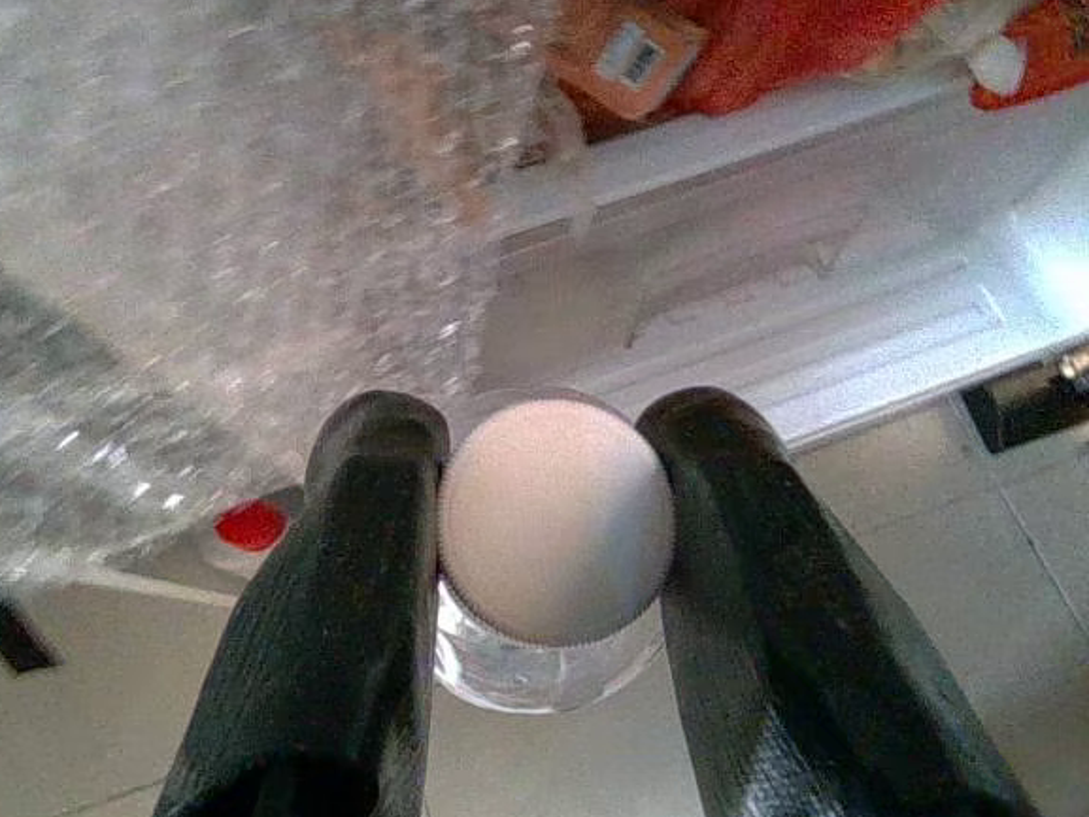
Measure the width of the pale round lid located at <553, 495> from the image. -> 25 mm.
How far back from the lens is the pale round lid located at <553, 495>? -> 85 mm.
